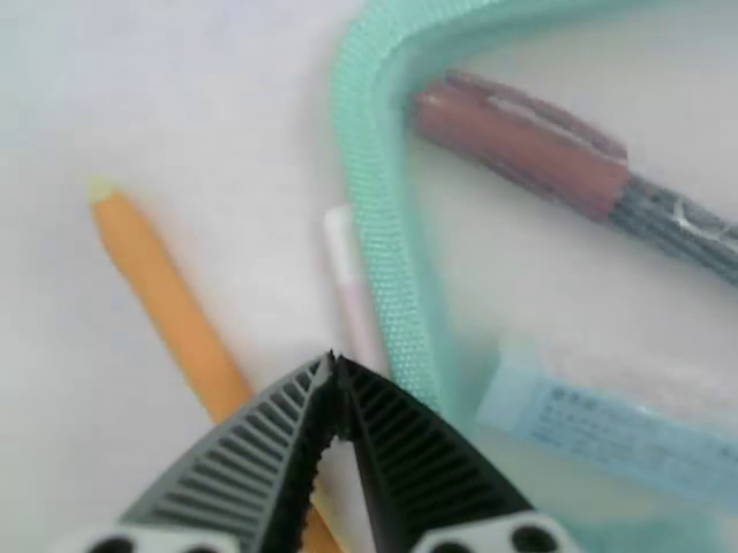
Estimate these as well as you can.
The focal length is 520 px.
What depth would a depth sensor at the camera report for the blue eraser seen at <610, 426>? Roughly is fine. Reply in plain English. Along the camera's viewing axis, the blue eraser seen at <610, 426> is 124 mm out.
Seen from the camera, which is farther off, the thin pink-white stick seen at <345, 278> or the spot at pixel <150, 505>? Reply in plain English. In terms of distance to the camera, between the thin pink-white stick seen at <345, 278> and the spot at pixel <150, 505> the larger belongs to the thin pink-white stick seen at <345, 278>.
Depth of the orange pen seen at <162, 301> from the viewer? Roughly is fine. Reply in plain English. The orange pen seen at <162, 301> lies at roughly 133 mm from the camera.
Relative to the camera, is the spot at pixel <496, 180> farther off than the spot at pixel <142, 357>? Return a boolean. false
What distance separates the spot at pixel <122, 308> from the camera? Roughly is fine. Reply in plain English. The spot at pixel <122, 308> lies at roughly 138 mm from the camera.
